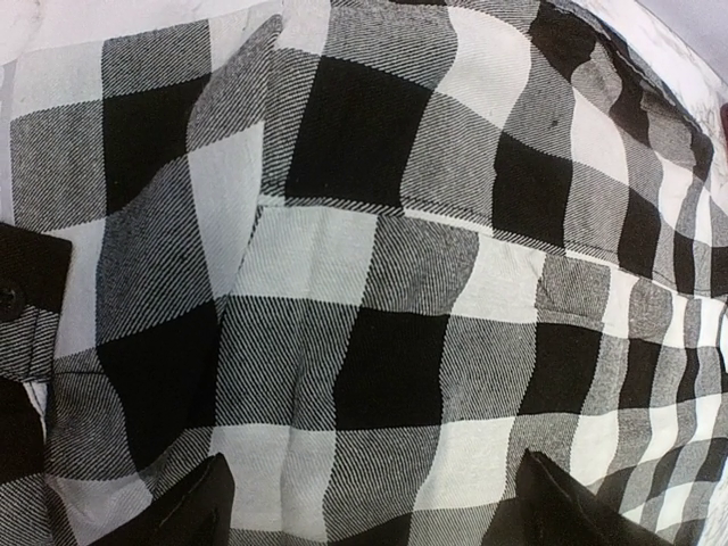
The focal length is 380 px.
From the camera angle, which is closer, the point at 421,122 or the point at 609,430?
the point at 421,122

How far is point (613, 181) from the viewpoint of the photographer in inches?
5.95

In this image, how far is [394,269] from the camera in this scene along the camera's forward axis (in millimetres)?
121

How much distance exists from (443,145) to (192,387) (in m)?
0.106

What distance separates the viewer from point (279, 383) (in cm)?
11.1

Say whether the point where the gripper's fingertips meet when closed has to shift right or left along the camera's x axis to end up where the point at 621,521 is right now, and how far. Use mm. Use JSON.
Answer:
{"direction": "right", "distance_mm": 47}

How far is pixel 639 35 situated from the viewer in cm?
20.0

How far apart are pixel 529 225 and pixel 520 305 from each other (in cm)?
3.1

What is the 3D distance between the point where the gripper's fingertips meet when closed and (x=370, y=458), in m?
0.031

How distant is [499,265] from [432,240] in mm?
31

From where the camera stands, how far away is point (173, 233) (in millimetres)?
87

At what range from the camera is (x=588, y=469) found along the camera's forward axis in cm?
15.9

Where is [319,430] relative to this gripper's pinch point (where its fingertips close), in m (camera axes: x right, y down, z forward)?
(-0.017, -0.006, 0.022)

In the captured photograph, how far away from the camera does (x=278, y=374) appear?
0.111 meters

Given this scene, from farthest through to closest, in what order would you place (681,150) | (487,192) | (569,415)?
(681,150) → (569,415) → (487,192)

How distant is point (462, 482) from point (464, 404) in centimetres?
3.3

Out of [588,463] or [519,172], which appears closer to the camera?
[519,172]

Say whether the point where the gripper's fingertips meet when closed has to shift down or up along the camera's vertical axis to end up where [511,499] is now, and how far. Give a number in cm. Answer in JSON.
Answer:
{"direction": "down", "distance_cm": 4.3}

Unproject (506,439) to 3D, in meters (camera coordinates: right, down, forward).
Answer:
(0.056, 0.065, 0.142)

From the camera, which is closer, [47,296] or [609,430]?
[47,296]

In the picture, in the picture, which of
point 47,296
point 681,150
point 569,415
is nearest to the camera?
point 47,296

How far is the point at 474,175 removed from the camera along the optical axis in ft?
0.411

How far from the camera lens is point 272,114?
91 mm

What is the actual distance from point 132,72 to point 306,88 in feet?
0.206

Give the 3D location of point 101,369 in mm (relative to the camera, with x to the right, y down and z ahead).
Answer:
(-72, 24, 83)

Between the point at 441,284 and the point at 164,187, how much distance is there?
0.091 m

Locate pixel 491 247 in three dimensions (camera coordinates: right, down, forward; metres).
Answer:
(0.044, -0.012, 0.133)
